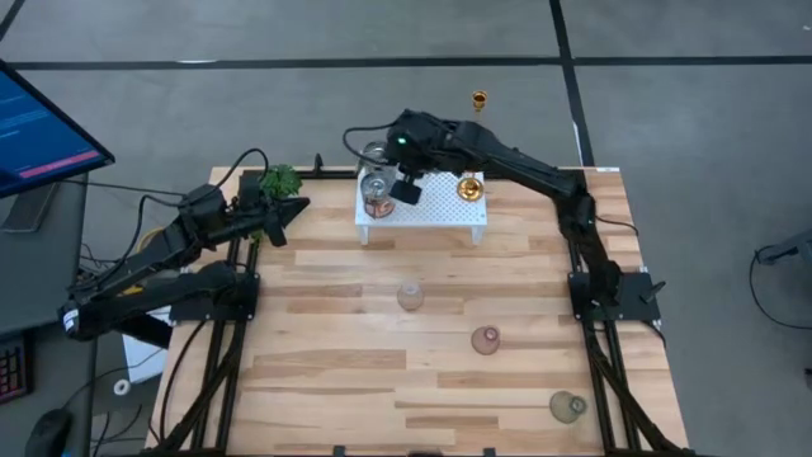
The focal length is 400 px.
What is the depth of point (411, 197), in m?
0.831
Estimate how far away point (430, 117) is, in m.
0.827
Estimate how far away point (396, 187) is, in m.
0.822
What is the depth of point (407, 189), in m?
0.826
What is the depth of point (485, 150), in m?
0.672
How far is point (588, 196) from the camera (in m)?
0.743
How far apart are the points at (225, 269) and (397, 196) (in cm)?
44.2
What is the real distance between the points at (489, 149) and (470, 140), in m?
0.036
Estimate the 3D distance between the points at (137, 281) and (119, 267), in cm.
4.0
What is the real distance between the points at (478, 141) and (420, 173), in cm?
19.8
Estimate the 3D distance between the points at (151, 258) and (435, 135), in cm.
56.2
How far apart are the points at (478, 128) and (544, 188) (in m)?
0.154
